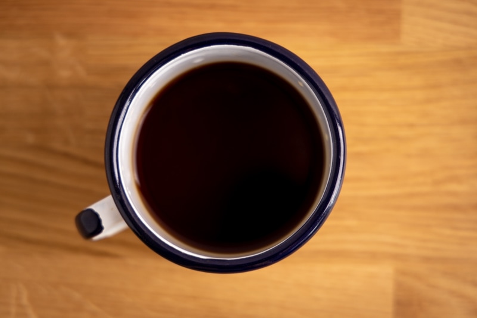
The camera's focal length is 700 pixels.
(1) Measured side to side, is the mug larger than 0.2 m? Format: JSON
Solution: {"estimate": false}
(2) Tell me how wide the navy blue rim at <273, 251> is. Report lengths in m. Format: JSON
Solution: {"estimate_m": 0.08}
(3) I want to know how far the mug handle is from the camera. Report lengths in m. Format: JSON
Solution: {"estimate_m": 0.26}
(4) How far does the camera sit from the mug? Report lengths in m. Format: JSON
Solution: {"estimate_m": 0.27}
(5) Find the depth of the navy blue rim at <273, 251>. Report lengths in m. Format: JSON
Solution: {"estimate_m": 0.24}
